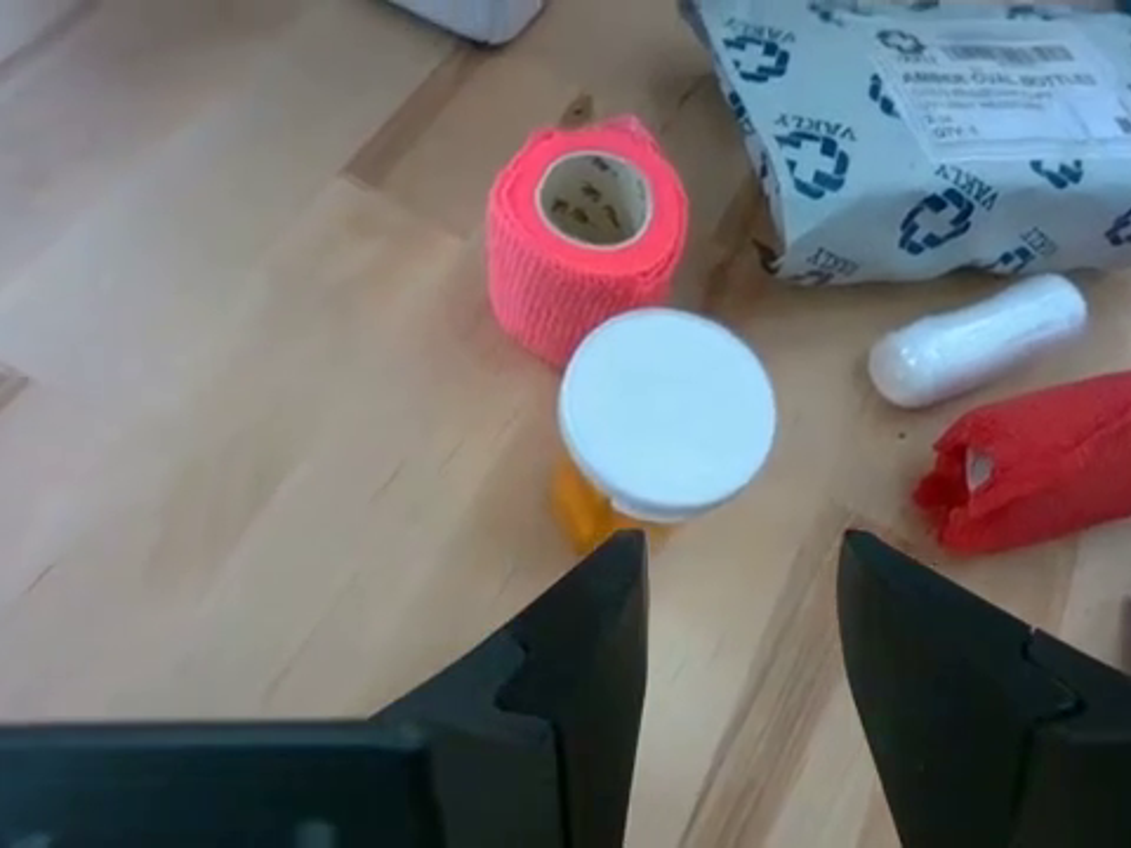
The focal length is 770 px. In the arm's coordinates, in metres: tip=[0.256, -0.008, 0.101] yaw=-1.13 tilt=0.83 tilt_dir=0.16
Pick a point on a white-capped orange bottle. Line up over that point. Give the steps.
White-capped orange bottle: at (665, 411)
Where the gripper would land: (597, 672)
Offset right in the picture ≈ -0.003 m
Offset up in the picture ≈ 0.041 m
Picture right, in the arm's axes = (cos(yaw), sin(yaw)) = (cos(-1.13), sin(-1.13)) = (0.427, -0.904)
Picture up, in the arm's axes = (-sin(yaw), cos(yaw)) = (0.904, 0.427)
Move = offset right × picture right + offset up × picture up = -0.003 × (0.427, -0.904) + 0.041 × (0.904, 0.427) = (0.036, 0.020) m
Target = tip + move = (0.256, -0.008) + (0.036, 0.020) = (0.292, 0.012) m
Distance to move = √(0.036² + 0.020²) = 0.041 m
Already lined up (within 0.02 m)? 0.041 ≥ 0.02, so no
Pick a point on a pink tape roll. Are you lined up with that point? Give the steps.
Pink tape roll: at (587, 236)
Where the gripper would land: (597, 672)
Offset right in the picture ≈ -0.017 m
Offset up in the picture ≈ 0.105 m
Picture right, in the arm's axes = (cos(yaw), sin(yaw)) = (cos(-1.13), sin(-1.13)) = (0.427, -0.904)
Picture up, in the arm's axes = (-sin(yaw), cos(yaw)) = (0.904, 0.427)
Move = offset right × picture right + offset up × picture up = -0.017 × (0.427, -0.904) + 0.105 × (0.904, 0.427) = (0.088, 0.060) m
Target = tip + move = (0.256, -0.008) + (0.088, 0.060) = (0.344, 0.052) m
Distance to move = √(0.088² + 0.060²) = 0.107 m
Lined up (within 0.02 m)? 0.107 ≥ 0.02, so no
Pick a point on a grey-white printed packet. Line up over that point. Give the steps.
Grey-white printed packet: at (976, 128)
Where the gripper would land: (597, 672)
Offset right in the picture ≈ 0.103 m
Offset up in the picture ≈ 0.162 m
Picture right, in the arm's axes = (cos(yaw), sin(yaw)) = (cos(-1.13), sin(-1.13)) = (0.427, -0.904)
Picture up, in the arm's axes = (-sin(yaw), cos(yaw)) = (0.904, 0.427)
Move = offset right × picture right + offset up × picture up = 0.103 × (0.427, -0.904) + 0.162 × (0.904, 0.427) = (0.190, -0.024) m
Target = tip + move = (0.256, -0.008) + (0.190, -0.024) = (0.446, -0.032) m
Distance to move = √(0.190² + (-0.024)²) = 0.192 m
Already lined up (within 0.02 m)? 0.192 ≥ 0.02, so no
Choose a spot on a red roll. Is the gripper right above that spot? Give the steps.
Red roll: at (1087, 455)
Where the gripper would land: (597, 672)
Offset right in the picture ≈ 0.137 m
Offset up in the picture ≈ 0.060 m
Picture right, in the arm's axes = (cos(yaw), sin(yaw)) = (cos(-1.13), sin(-1.13)) = (0.427, -0.904)
Picture up, in the arm's axes = (-sin(yaw), cos(yaw)) = (0.904, 0.427)
Move = offset right × picture right + offset up × picture up = 0.137 × (0.427, -0.904) + 0.060 × (0.904, 0.427) = (0.113, -0.098) m
Target = tip + move = (0.256, -0.008) + (0.113, -0.098) = (0.369, -0.106) m
Distance to move = √(0.113² + (-0.098)²) = 0.150 m
Lined up (within 0.02 m)? 0.150 ≥ 0.02, so no
